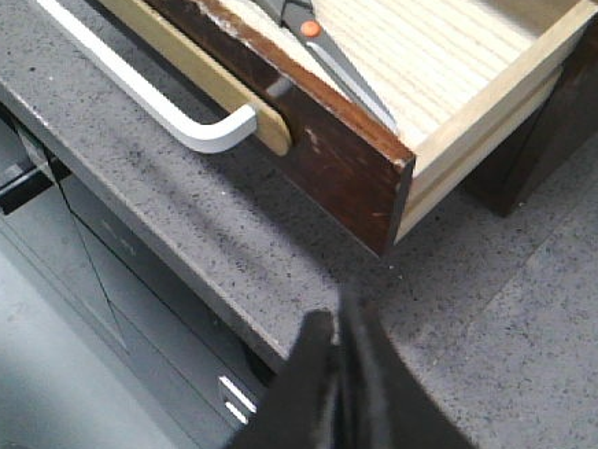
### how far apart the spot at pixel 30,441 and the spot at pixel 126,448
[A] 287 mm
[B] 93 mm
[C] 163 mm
[C] 163 mm

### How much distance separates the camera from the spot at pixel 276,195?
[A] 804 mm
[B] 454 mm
[B] 454 mm

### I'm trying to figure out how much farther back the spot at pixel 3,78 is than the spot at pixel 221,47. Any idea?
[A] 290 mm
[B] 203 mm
[B] 203 mm

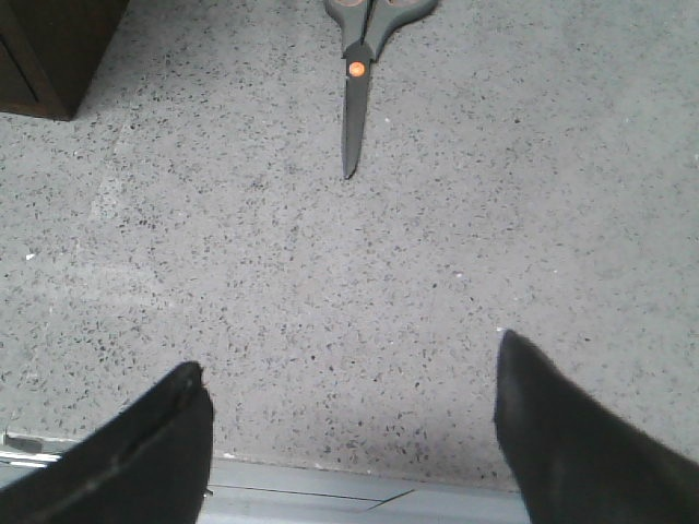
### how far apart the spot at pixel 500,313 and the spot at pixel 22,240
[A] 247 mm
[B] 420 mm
[A] 247 mm

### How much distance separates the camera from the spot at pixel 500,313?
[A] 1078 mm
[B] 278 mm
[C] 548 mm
[B] 278 mm

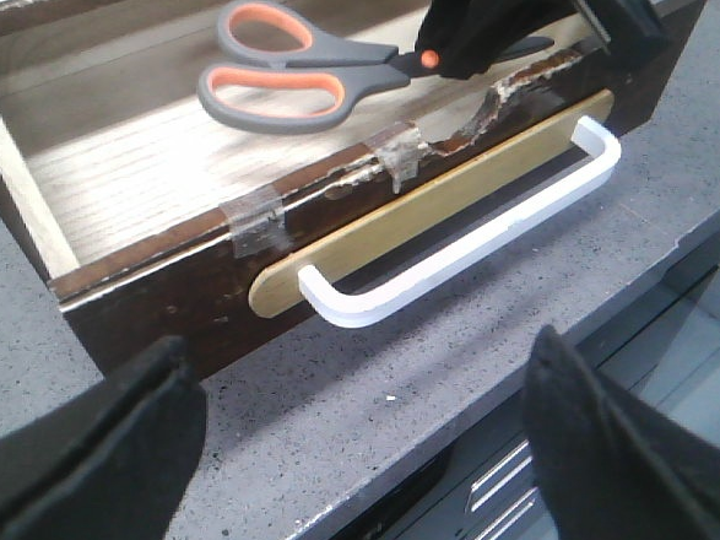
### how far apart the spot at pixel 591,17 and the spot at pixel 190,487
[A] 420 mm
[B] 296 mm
[B] 296 mm

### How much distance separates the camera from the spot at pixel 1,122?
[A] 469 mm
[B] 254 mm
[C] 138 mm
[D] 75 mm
[B] 254 mm

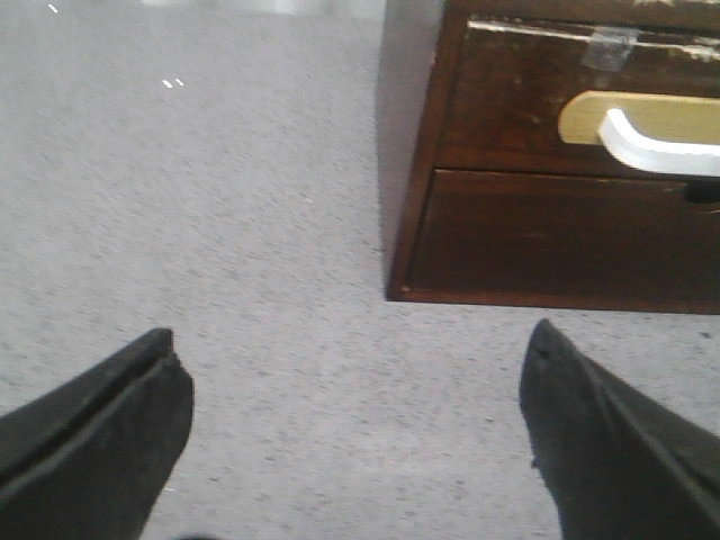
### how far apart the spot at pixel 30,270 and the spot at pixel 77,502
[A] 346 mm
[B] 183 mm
[A] 346 mm

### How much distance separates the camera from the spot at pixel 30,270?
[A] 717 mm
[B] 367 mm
[B] 367 mm

